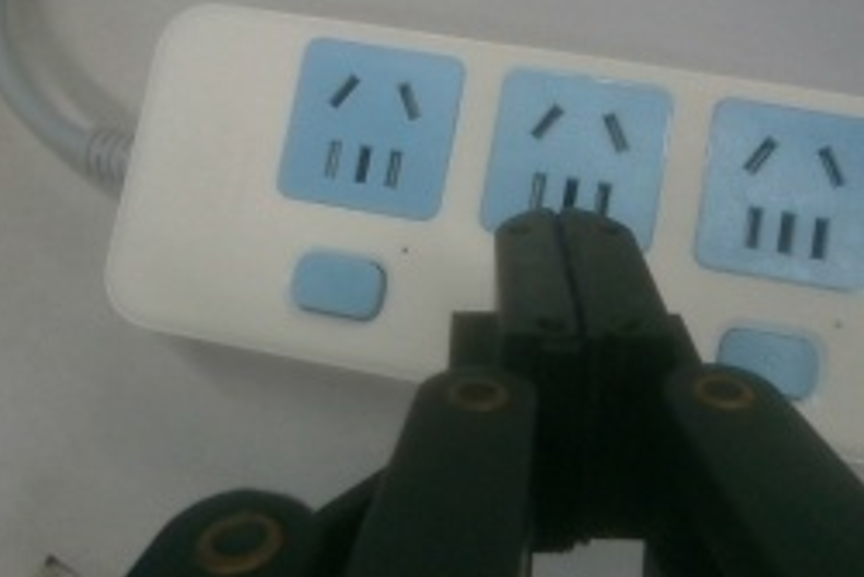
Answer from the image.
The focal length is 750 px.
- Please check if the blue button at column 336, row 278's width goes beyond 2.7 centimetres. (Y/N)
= N
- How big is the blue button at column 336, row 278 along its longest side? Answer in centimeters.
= 2
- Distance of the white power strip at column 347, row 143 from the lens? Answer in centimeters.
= 15
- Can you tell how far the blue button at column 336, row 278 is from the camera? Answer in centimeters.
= 15
